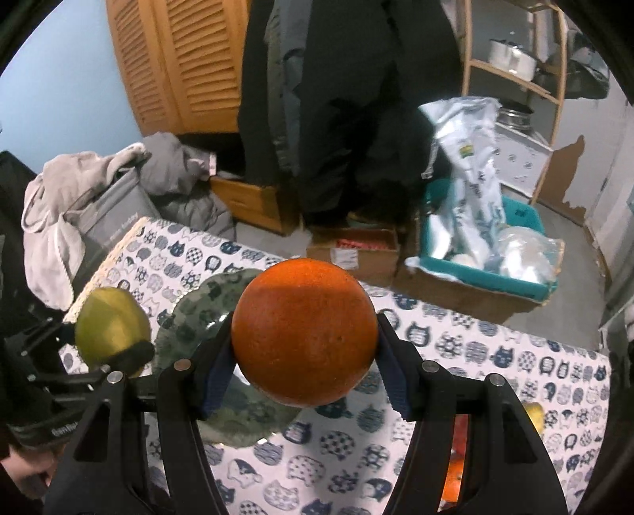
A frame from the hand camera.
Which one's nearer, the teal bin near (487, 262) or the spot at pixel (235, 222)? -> the teal bin near (487, 262)
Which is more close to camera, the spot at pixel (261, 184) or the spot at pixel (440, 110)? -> the spot at pixel (440, 110)
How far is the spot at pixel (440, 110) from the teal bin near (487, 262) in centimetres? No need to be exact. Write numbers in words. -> thirty-two centimetres
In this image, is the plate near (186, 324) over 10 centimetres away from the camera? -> yes
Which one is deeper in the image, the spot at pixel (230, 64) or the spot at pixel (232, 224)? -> the spot at pixel (232, 224)
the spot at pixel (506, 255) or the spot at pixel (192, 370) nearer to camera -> the spot at pixel (192, 370)
